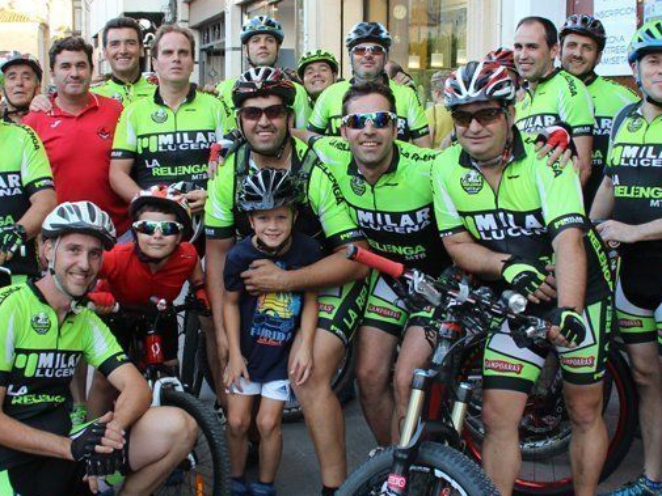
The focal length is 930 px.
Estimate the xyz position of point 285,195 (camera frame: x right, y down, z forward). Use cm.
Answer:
(-20, -23, 416)

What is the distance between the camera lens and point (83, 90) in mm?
5845

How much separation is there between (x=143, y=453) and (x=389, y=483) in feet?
4.16

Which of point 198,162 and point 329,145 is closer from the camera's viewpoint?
point 329,145

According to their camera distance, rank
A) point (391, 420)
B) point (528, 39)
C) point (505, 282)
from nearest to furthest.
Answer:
1. point (505, 282)
2. point (391, 420)
3. point (528, 39)

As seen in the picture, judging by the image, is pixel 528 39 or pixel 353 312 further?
pixel 528 39

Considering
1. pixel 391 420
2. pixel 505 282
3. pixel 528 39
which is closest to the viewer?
pixel 505 282

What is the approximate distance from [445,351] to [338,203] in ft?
4.13

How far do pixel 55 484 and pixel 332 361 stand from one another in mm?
1355

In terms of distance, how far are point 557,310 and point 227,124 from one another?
310 centimetres

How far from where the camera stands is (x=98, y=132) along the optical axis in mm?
5831

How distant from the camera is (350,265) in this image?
14.0ft

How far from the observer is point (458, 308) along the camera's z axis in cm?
326

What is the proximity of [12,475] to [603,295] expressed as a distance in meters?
2.42

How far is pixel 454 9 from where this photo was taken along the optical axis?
34.8 ft

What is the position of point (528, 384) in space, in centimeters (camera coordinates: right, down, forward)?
(80, 55, 376)

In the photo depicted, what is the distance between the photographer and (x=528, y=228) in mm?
3751

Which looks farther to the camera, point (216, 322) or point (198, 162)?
point (198, 162)

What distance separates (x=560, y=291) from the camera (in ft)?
11.6

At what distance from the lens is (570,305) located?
3496 millimetres

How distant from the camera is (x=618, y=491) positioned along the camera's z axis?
174 inches

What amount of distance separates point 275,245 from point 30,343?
116cm

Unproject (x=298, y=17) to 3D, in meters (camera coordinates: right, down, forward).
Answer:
(-0.50, -3.54, 14.33)
